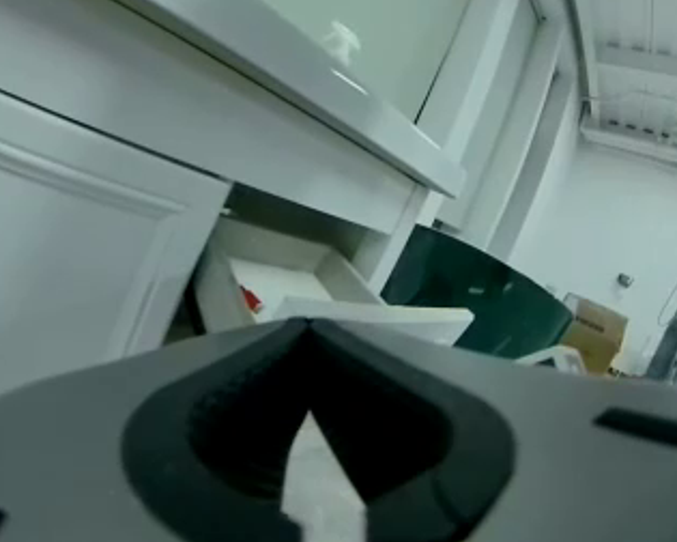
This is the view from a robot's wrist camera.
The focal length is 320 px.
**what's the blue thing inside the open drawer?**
the thing in the open drawer is red, not blue, though it's too small and blurry to say what it is.

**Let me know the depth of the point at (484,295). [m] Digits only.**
0.891

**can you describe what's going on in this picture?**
it's a tilted view past a gripper toward white cabinetry in a bright room with white walls. one compartment is pulled open, and there's a big dark green curved object and a cardboard box further back.

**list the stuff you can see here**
there's white cabinetry with an open drawer, a small red item, a white spray bottle shape up top, a dark green curved object, a cardboard box and part of the gripper.

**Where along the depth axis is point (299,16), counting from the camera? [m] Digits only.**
0.794

